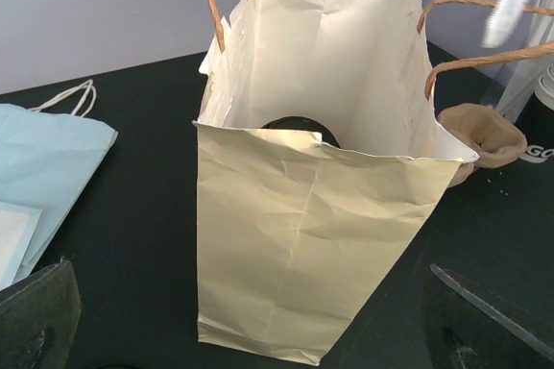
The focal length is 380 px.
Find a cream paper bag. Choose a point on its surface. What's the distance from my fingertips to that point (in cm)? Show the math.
Where the fingertips would meet: at (250, 288), depth ≈ 9.6 cm
Cream paper bag: at (307, 222), depth ≈ 19.2 cm
Forward = object depth - fingertip depth = 19.2 - 9.6 = 9.6 cm
Right of the fingertips ≈ 3.0 cm
Down from the fingertips ≈ -0.1 cm
Distance = √(forward² + right² + down²) = √(9.6² + 3.0² + (-0.1)²) = 10.1 cm
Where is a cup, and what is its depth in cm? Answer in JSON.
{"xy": [536, 121], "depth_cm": 53.1}
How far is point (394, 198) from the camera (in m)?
0.166
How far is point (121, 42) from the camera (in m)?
0.632
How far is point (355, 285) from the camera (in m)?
0.223
